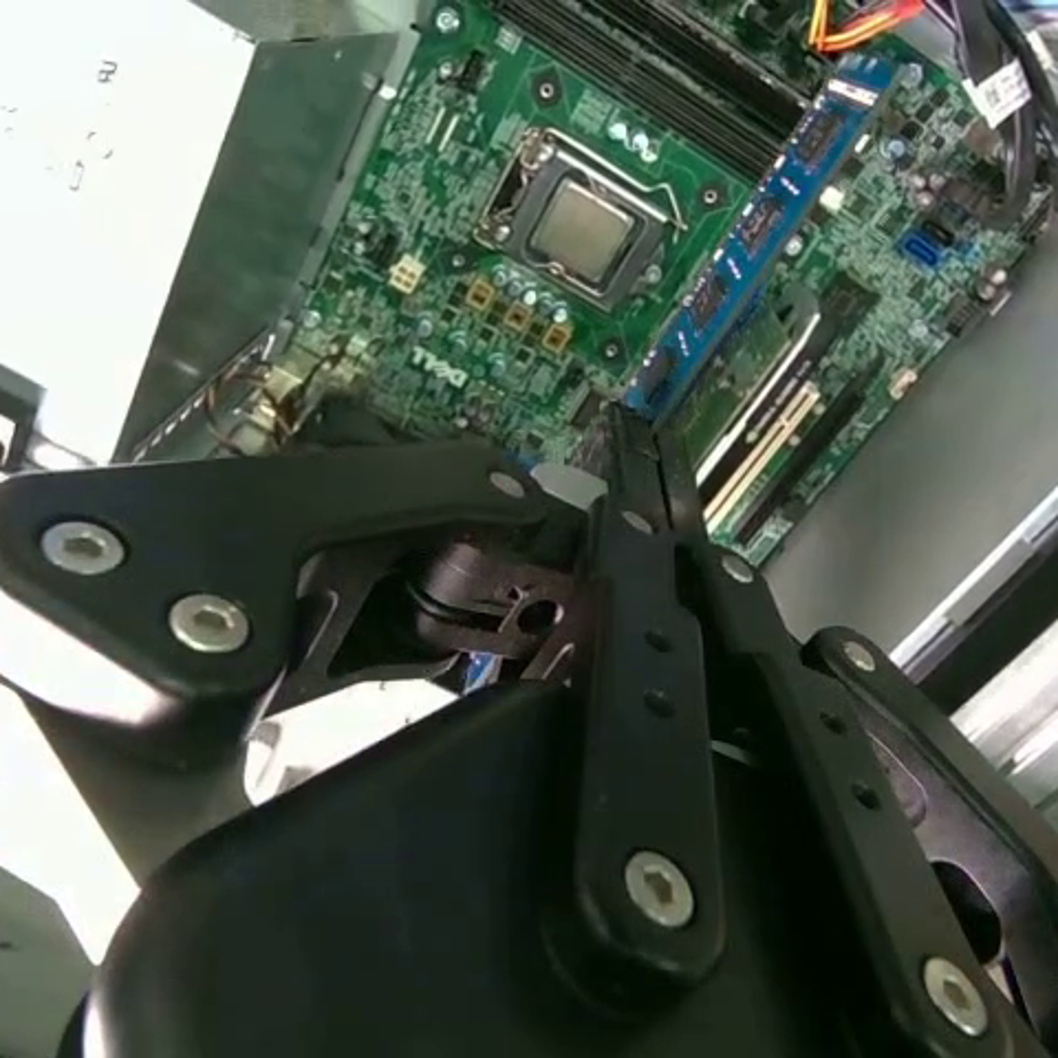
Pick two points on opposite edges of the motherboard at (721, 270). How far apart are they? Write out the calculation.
True size ≈ 24.5 cm
Edges: (384, 123), (932, 363)
Size in the image = √((932 − 384)² + (363 − 123)²) = 598 px
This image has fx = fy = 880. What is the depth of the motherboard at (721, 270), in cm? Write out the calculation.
Depth = focal length × true size ÷ size in the image = 880 × 24.5 ÷ 598 = 36.1 cm
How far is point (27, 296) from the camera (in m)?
0.234
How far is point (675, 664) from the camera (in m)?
0.095
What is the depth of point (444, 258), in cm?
36.5
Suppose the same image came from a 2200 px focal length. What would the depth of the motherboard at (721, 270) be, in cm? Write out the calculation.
Depth = focal length × true size ÷ size in the image = 2200 × 24.5 ÷ 598 = 90.1 cm
